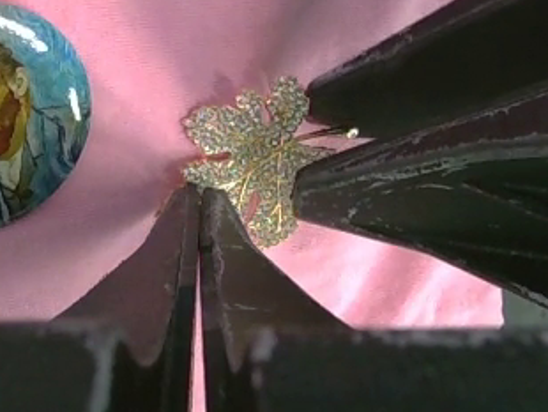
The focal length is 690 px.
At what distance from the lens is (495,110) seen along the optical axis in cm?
11.9

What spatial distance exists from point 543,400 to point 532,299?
12.0cm

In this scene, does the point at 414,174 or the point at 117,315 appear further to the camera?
the point at 414,174

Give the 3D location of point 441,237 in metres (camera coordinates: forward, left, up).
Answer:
(0.142, -0.033, -0.006)

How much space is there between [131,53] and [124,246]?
0.140 ft

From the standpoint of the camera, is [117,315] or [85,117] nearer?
[117,315]

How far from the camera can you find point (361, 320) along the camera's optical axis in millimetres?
203

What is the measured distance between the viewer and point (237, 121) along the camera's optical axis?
0.155 m

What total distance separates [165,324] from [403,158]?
6.2 cm

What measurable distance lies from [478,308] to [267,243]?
0.094 m

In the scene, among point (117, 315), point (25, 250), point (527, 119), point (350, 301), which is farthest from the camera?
point (350, 301)

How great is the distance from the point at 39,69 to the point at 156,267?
0.049 m

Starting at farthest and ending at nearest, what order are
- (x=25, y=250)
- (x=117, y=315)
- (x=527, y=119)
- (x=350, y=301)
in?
(x=350, y=301) → (x=25, y=250) → (x=527, y=119) → (x=117, y=315)

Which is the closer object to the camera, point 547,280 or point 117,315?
point 117,315

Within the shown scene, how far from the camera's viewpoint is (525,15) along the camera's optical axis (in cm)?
13.0

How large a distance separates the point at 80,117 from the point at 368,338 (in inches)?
4.27

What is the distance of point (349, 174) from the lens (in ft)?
0.437

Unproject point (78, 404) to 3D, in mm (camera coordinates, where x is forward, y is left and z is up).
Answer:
(34, 9, -10)

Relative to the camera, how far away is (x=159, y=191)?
15.3cm

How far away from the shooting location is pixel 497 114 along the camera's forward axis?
118 millimetres

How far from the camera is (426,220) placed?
13.8 cm

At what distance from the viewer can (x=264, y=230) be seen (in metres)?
0.163

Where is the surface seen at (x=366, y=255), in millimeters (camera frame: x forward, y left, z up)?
(198, -25, -13)
